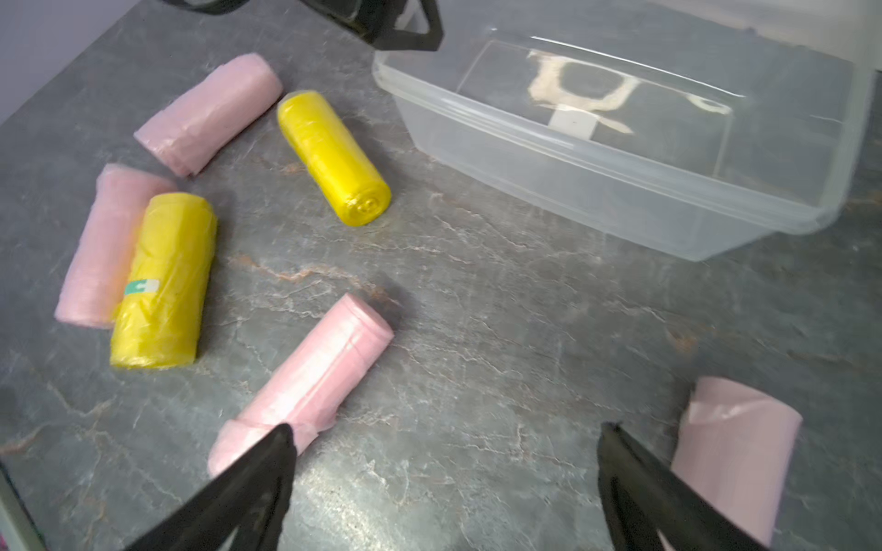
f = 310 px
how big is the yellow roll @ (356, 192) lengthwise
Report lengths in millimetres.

135

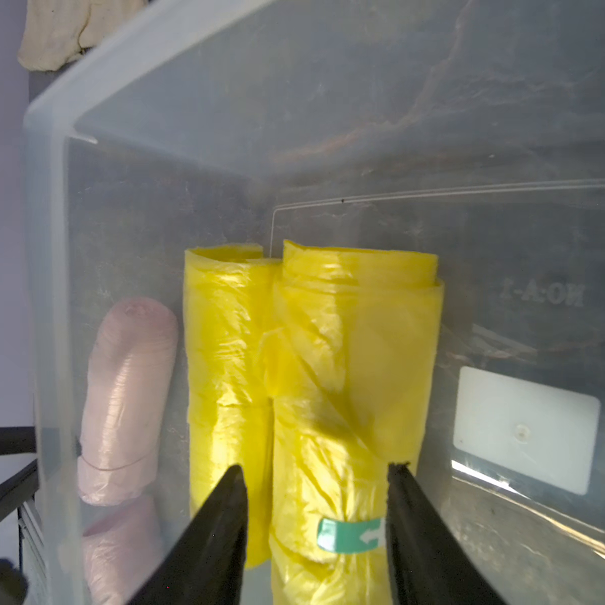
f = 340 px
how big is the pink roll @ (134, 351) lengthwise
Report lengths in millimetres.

139

